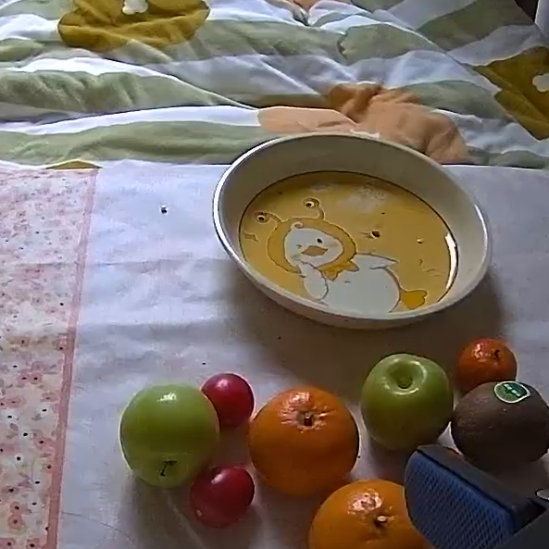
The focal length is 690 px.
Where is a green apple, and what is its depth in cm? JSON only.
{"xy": [168, 434], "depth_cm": 34.5}
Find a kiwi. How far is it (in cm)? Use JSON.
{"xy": [502, 422], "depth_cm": 34.5}
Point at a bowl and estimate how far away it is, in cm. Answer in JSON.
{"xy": [472, 235], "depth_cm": 46.9}
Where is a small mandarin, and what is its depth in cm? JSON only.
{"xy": [486, 365], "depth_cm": 38.6}
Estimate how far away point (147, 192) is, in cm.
54.2
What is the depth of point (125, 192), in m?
0.542
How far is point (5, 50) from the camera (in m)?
1.048
